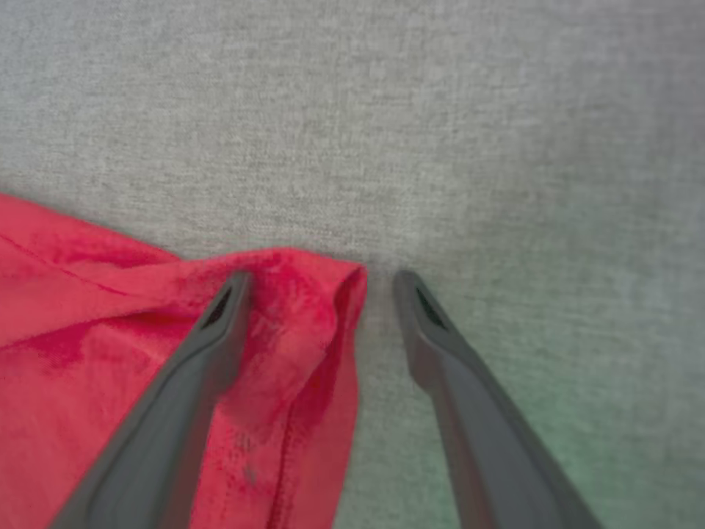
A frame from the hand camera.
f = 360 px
Question: Compute the depth of point (x=659, y=402) in camera coordinates.
a: 4.0 centimeters b: 8.6 centimeters
Answer: b: 8.6 centimeters

Question: Point (x=267, y=48) and point (x=446, y=388): which one is nearer to the camera?
a: point (x=446, y=388) b: point (x=267, y=48)
Answer: a: point (x=446, y=388)

Question: From where this photo was taken, how far away is point (x=570, y=106)?
a: 5.7 centimeters b: 14.7 centimeters c: 23.5 centimeters d: 9.2 centimeters
Answer: d: 9.2 centimeters

Question: depth from camera for point (x=205, y=190)
a: 38.6 centimeters b: 20.5 centimeters c: 72.6 centimeters d: 10.9 centimeters
Answer: d: 10.9 centimeters

Question: Tell me how far into the scene point (x=495, y=319) sits, measured from the camera.
a: 16.8 centimeters b: 9.3 centimeters c: 30.5 centimeters
Answer: b: 9.3 centimeters

Question: please estimate depth for point (x=430, y=34)
a: 9.9 centimeters b: 19.9 centimeters
Answer: a: 9.9 centimeters

Question: Any idea how far point (x=430, y=34) is from point (x=570, y=106)?
a: 0.7 centimeters b: 4.1 centimeters c: 2.2 centimeters d: 1.2 centimeters
Answer: b: 4.1 centimeters

